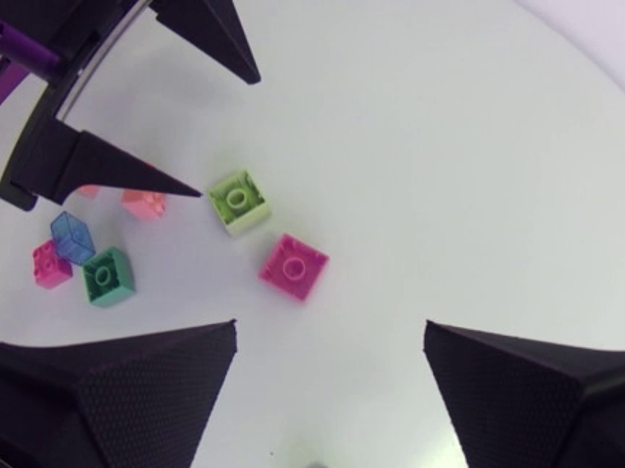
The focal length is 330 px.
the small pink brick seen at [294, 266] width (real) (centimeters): 3.2
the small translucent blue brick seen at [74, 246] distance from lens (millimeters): 187
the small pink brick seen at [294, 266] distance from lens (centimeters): 19.7
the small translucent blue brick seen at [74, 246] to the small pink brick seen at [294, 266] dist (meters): 0.167
